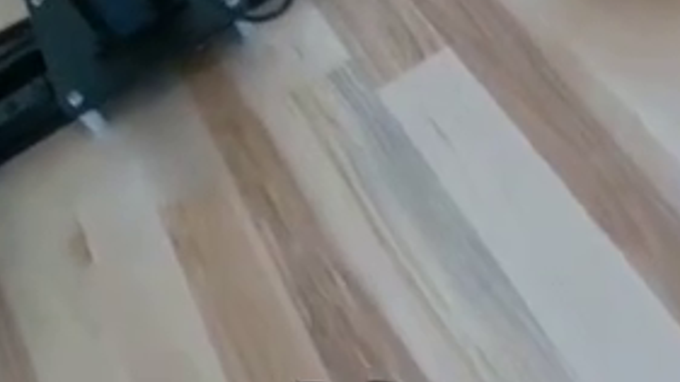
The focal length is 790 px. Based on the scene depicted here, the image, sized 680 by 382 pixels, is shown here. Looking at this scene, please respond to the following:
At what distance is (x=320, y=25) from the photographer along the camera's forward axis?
0.461 meters

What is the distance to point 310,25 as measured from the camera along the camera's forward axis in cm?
46.3

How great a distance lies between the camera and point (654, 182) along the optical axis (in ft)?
1.138

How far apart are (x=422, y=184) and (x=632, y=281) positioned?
4.12 inches

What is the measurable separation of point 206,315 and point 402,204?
0.355ft

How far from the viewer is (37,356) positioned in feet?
1.276

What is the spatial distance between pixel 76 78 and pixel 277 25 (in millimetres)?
122

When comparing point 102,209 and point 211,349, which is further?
point 102,209

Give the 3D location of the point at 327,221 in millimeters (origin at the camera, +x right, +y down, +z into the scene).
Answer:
(-7, 15, 384)

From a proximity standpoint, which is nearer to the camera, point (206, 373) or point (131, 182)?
point (206, 373)

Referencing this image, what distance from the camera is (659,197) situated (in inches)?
13.48

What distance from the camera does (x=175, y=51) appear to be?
0.460 metres

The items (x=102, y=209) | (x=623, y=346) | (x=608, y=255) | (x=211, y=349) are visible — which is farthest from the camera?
(x=102, y=209)

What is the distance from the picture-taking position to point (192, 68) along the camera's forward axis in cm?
47.3

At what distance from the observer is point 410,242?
364mm

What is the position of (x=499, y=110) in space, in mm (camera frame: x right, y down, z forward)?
(75, -38, 391)

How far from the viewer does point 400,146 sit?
397 millimetres

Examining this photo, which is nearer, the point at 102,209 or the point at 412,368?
the point at 412,368

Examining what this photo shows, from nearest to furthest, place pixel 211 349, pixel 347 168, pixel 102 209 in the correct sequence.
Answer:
pixel 211 349 → pixel 347 168 → pixel 102 209

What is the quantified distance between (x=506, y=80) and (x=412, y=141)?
54mm

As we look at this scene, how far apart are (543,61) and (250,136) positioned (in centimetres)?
15.3

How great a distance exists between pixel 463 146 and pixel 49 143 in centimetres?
25.4

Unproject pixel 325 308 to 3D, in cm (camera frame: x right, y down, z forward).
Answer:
(-0.7, 5.4, 35.7)
